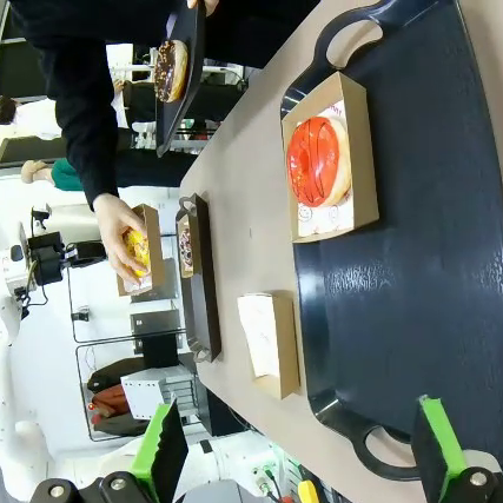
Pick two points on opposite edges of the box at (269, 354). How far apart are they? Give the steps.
Real span ≈ 15.1 cm
Endpoints: (264, 294), (274, 397)
Apparent span = √((274 − 264)² + (397 − 294)²) = 103 px
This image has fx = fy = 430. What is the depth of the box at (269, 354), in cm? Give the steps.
Distance from the camera = focal length × real span ÷ apparent span = 430 × 15.1 ÷ 103 = 63.0 cm
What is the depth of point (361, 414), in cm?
43.0
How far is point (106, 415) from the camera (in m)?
3.860
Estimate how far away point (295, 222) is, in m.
0.464
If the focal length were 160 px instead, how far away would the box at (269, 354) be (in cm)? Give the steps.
Distance from the camera = focal length × real span ÷ apparent span = 160 × 15.1 ÷ 103 = 23.5 cm
